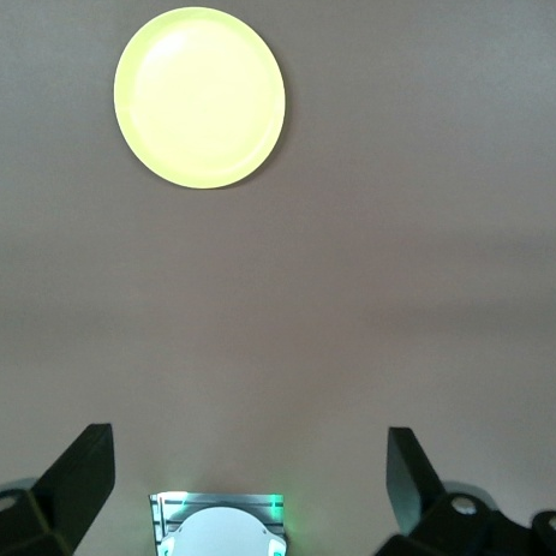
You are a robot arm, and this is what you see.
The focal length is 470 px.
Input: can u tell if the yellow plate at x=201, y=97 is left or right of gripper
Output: left
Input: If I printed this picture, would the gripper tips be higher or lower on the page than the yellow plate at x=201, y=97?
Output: lower
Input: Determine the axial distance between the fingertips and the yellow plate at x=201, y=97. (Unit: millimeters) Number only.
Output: 375
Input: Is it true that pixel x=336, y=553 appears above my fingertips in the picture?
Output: no
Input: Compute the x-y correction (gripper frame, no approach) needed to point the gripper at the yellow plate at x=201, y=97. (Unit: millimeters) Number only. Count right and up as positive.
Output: -80, 208
